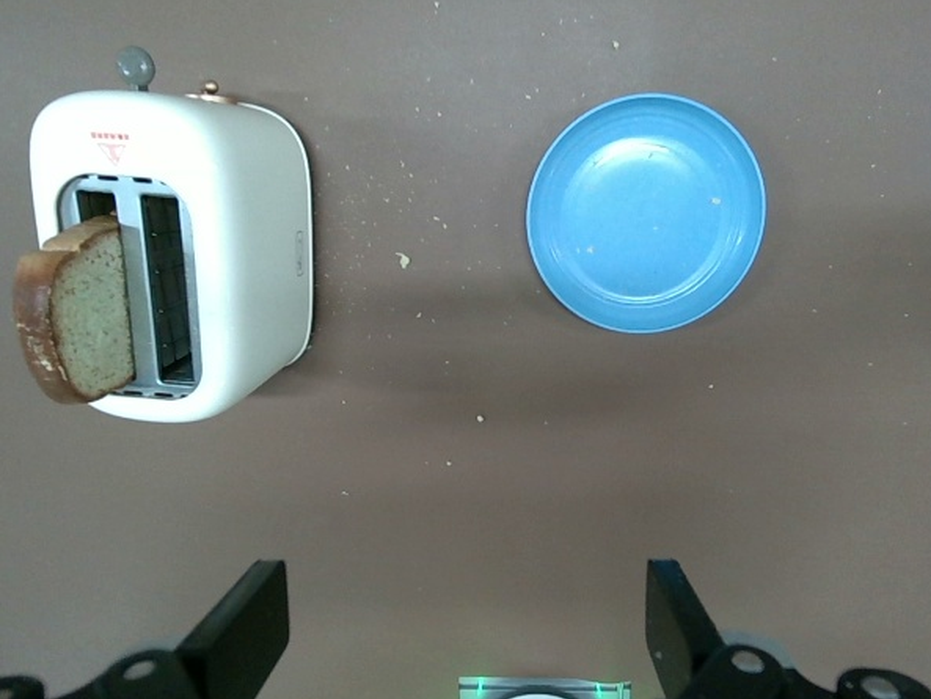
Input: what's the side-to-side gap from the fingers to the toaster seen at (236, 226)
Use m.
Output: Left: 0.170 m.
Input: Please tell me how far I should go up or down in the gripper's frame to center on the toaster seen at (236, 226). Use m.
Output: Up: 0.118 m.
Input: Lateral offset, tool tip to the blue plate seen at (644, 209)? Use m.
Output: Right: 0.127 m.
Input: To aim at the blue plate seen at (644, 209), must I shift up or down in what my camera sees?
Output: Up.
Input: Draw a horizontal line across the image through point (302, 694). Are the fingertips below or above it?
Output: Above.
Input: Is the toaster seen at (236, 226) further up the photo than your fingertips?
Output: Yes.
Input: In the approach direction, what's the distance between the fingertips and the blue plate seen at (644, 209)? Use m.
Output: 0.373 m.
